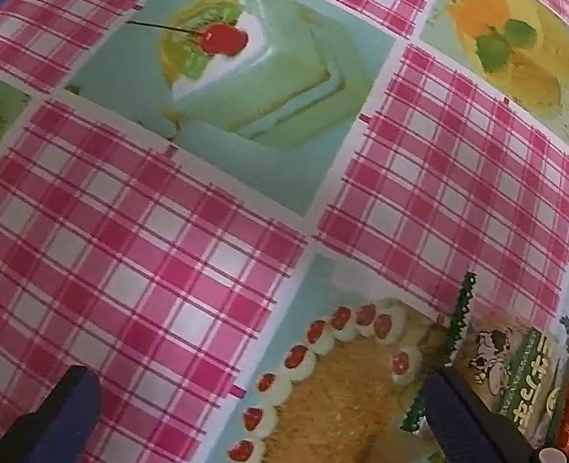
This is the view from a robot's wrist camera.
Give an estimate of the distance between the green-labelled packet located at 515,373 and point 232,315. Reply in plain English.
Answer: 10.9 cm or so.
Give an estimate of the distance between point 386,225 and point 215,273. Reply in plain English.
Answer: 6.9 cm or so.
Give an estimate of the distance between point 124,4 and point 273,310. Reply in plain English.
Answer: 15.9 cm or so.
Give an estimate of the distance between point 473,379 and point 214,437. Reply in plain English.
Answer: 9.2 cm or so.
